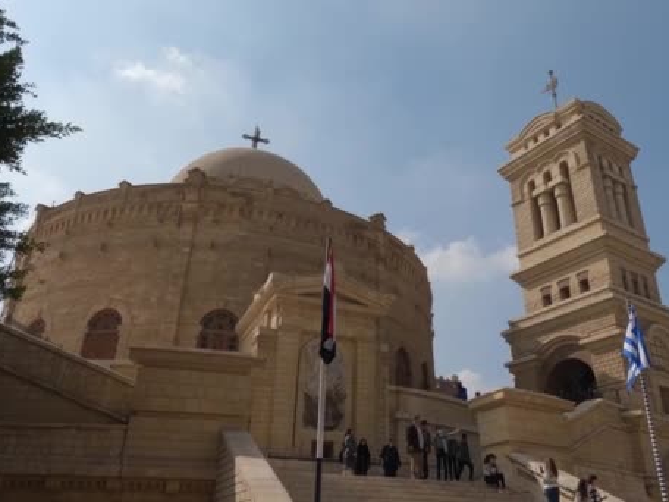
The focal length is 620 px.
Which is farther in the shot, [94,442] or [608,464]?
[608,464]

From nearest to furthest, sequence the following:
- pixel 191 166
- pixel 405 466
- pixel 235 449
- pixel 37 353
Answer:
1. pixel 235 449
2. pixel 37 353
3. pixel 405 466
4. pixel 191 166

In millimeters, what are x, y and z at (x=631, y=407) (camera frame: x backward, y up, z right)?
(-21584, -5616, 10675)

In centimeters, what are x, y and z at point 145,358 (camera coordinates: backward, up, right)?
(-1080, -186, -323)

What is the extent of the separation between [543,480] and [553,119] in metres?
23.8

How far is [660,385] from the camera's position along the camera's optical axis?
24.0m

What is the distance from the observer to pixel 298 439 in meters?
16.6

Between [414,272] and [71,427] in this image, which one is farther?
[414,272]

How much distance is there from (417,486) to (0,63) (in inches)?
379

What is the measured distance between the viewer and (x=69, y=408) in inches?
480

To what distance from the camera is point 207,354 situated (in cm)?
1102

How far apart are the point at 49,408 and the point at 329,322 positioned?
20.4 ft

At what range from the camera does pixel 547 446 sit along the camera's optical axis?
14651 millimetres

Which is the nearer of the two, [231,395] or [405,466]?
[231,395]

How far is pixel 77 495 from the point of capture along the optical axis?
9.61 m

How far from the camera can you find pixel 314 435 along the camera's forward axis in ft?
55.4

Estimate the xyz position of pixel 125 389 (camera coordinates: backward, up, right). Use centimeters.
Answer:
(-1253, -276, -416)

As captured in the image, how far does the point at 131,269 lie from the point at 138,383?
15.5m

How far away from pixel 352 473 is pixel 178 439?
13.7ft

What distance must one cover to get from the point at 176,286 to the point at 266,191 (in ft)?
19.4

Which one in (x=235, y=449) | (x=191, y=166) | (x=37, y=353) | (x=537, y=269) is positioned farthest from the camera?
(x=191, y=166)

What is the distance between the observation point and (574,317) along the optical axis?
84.0 feet

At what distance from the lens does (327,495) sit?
33.9ft
